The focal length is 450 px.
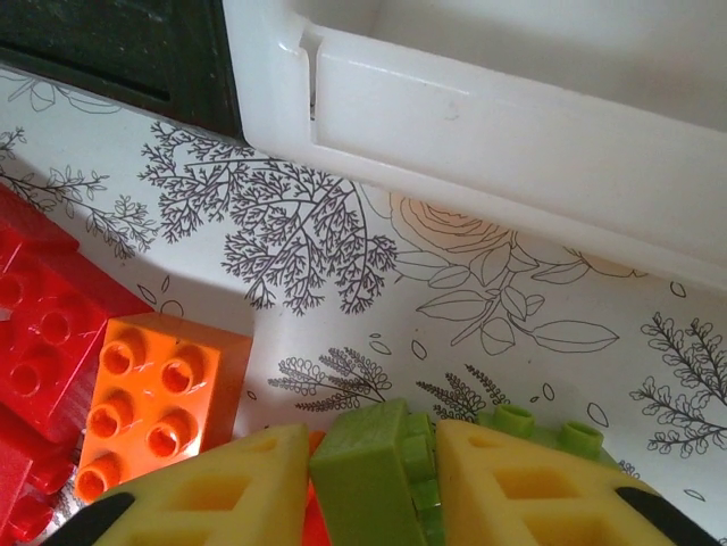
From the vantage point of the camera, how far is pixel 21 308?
0.114 metres

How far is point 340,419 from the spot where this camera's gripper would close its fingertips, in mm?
24

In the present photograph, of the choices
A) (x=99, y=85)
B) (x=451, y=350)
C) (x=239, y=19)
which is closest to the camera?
(x=239, y=19)

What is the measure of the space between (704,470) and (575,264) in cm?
5.9

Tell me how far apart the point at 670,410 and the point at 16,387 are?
0.543ft

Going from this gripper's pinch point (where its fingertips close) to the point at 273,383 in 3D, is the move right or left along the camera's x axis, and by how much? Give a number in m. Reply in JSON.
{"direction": "left", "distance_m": 0.028}

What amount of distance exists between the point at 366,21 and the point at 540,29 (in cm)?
4.4

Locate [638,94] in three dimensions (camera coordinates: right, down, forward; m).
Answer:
(0.066, -0.043, 0.107)

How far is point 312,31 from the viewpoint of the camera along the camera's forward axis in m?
0.074

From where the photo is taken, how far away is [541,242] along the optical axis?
0.113m

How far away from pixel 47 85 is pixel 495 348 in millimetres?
154

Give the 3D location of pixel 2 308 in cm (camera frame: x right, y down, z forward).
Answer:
(-9.4, 0.9, 11.4)

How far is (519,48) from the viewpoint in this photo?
111 mm

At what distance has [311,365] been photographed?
123 mm

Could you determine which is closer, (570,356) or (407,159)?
(407,159)

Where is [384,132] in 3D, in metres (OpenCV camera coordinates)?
(0.003, -0.026, 0.082)

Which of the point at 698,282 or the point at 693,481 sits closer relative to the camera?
the point at 698,282

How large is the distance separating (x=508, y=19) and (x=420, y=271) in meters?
0.068

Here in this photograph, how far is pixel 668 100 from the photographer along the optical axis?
0.106m

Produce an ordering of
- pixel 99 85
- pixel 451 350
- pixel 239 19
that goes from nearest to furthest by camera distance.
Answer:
pixel 239 19 < pixel 99 85 < pixel 451 350

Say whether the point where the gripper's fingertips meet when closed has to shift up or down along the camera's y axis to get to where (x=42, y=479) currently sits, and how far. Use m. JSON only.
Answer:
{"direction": "down", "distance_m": 0.022}

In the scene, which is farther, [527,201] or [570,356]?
[570,356]

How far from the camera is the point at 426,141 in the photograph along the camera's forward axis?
0.265 ft

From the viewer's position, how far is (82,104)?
133 mm

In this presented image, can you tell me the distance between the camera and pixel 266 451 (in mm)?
77

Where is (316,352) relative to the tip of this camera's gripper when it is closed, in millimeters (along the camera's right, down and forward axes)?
(-15, -14, 29)

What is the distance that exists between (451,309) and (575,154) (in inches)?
2.10
